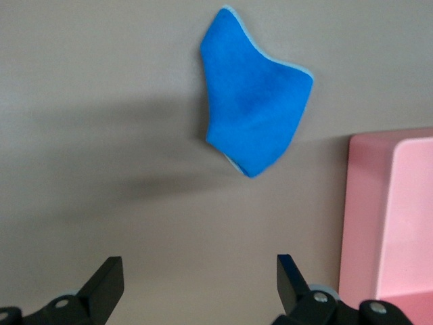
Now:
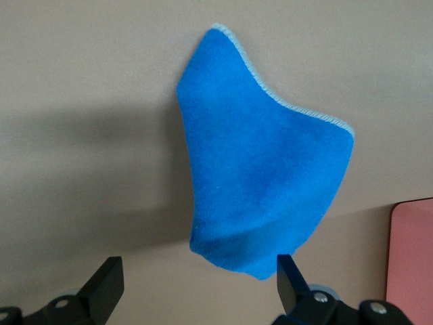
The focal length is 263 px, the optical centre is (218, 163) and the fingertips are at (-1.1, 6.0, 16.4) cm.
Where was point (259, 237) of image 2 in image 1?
[248, 137]
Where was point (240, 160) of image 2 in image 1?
[237, 89]
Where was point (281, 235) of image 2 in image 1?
[263, 140]
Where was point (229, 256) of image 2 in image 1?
[229, 144]
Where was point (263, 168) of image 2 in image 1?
[251, 95]
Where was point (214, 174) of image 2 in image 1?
[220, 94]
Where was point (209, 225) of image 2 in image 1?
[217, 122]
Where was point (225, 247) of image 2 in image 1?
[227, 137]
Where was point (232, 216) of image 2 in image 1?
[230, 119]
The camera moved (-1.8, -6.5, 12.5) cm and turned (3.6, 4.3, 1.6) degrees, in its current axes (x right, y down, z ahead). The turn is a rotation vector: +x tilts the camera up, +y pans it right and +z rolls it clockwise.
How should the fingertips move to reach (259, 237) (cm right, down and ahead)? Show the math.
Same point in image 1: (248, 137)
Lens distortion: small
Corrected for the turn = (248, 137) rotated by (-3.6, -4.3, -1.6) degrees = (228, 153)
Disparity in y = 153 − 237 = -84 px
Pixels from centre = 153 − 163 = -10 px
Depth = (focal length × move down − pixels from centre × move ahead) ÷ disparity = (263 × (-6.5) − (-10) × 12.5) ÷ (-84) = (-1709.5 − (-125)) ÷ (-84) = -1584.5 ÷ (-84) = 18.9 cm
Right of the camera = (x − centre x) × depth ÷ focal length = (259 − 218) × 18.9 ÷ 263 = 2.9 cm
Down from the camera = (y − centre y) × depth ÷ focal length = (237 − 163) × 18.9 ÷ 263 = 5.3 cm
From the fingertips = (right, down, depth) − fingertips = (2.9, 5.3, 18.9) − (-1.1, 6.0, 16.4) = (4.0, -0.7, 2.5) cm
Between the fingers? no
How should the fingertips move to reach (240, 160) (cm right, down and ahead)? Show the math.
Same point in image 1: (237, 89)
Lens distortion: small
Corrected for the turn = (237, 89) rotated by (-3.6, -4.3, -1.6) degrees = (215, 106)
Disparity in y = 106 − 160 = -54 px
Pixels from centre = 106 − 163 = -57 px
Depth = (focal length × move down − pixels from centre × move ahead) ÷ disparity = (263 × (-6.5) − (-57) × 12.5) ÷ (-54) = (-1709.5 − (-712.5)) ÷ (-54) = -997 ÷ (-54) = 18.5 cm
Right of the camera = (x − centre x) × depth ÷ focal length = (240 − 218) × 18.5 ÷ 263 = 1.5 cm
Down from the camera = (y − centre y) × depth ÷ focal length = (160 − 163) × 18.5 ÷ 263 = -0.2 cm
From the fingertips = (right, down, depth) − fingertips = (1.5, -0.2, 18.5) − (-1.1, 6.0, 16.4) = (2.6, -6.2, 2.1) cm
Between the fingers? no
